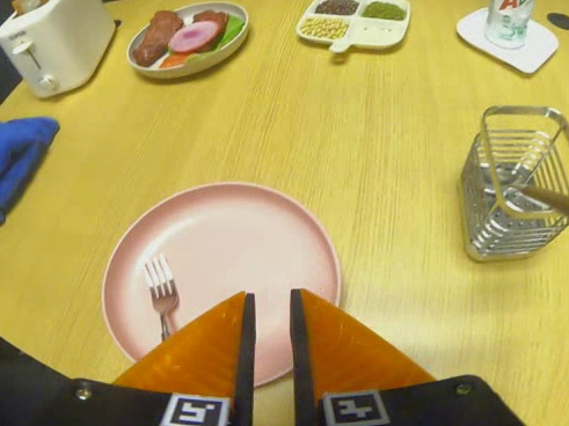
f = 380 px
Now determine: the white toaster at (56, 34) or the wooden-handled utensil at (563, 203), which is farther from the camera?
white toaster
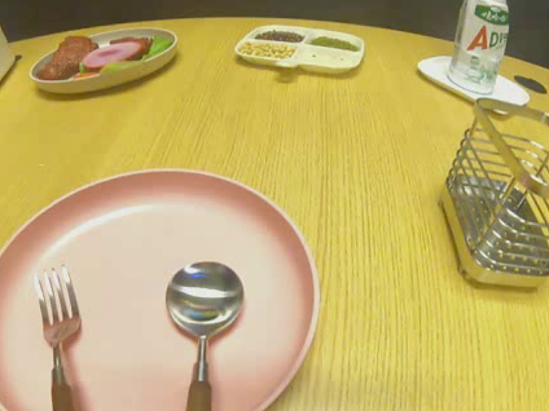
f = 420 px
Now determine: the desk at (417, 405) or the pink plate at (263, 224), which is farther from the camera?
pink plate
